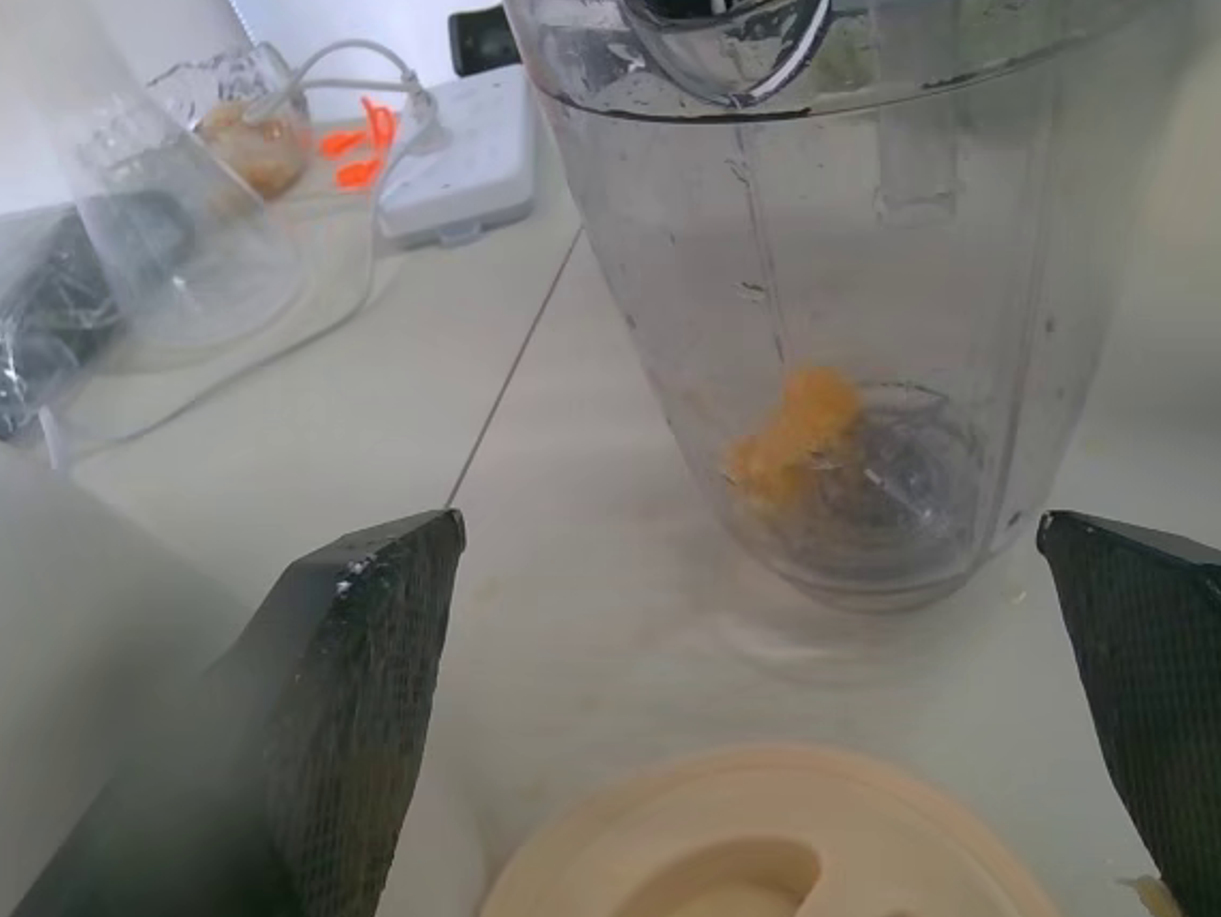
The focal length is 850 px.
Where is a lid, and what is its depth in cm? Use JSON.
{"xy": [752, 864], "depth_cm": 18.4}
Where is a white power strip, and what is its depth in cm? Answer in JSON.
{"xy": [468, 189], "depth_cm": 45.2}
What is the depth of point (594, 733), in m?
0.234
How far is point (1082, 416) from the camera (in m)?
0.275
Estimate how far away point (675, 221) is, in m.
0.146
